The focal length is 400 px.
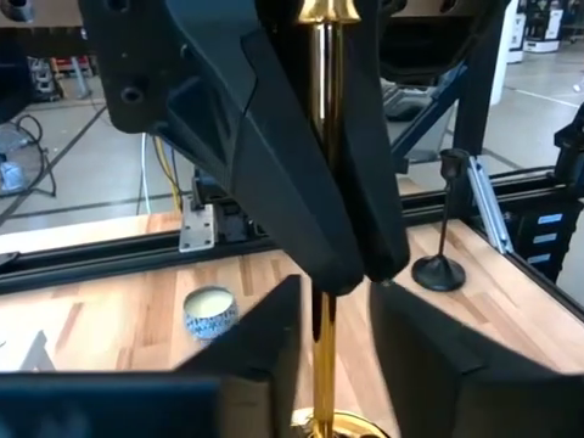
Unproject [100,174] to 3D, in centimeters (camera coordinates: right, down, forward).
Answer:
(-143.7, -33.3, 298.0)

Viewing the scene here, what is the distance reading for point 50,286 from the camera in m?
0.594

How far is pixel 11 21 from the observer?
93mm

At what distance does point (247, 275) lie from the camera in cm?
58.7

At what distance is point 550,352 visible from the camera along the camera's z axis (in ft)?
1.376

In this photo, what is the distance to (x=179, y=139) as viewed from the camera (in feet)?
0.361

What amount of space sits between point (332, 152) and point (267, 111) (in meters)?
0.018

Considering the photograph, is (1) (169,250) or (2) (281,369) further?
(1) (169,250)

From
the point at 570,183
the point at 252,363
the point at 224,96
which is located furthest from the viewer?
the point at 570,183

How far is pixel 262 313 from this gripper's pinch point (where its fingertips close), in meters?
0.035

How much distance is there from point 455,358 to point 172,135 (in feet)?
0.296

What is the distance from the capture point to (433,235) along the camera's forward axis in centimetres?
64.8

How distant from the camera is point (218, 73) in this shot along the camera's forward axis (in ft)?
0.283

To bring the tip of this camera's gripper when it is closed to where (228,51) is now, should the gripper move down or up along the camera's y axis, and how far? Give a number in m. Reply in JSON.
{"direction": "up", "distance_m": 0.056}

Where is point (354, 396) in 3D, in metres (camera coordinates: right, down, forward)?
(0.064, 0.179, 0.395)

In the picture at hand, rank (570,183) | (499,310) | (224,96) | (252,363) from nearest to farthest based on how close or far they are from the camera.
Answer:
(252,363) < (224,96) < (499,310) < (570,183)

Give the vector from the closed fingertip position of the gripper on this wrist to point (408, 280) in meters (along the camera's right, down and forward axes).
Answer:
(0.153, 0.068, 0.447)

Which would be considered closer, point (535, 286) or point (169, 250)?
point (535, 286)

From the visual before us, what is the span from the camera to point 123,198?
258.4 centimetres

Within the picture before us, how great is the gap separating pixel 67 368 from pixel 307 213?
475 mm

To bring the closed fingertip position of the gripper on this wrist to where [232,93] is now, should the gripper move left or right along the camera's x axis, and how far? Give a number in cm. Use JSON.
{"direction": "left", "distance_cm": 2.6}

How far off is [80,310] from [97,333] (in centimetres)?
6.5

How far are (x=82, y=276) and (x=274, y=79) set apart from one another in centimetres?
62.2

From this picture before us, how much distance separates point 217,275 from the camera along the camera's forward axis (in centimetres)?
59.3

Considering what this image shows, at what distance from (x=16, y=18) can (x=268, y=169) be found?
7.0cm

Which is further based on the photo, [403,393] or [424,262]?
[424,262]

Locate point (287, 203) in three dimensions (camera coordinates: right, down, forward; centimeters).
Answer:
(-0.1, -0.3, 9.0)
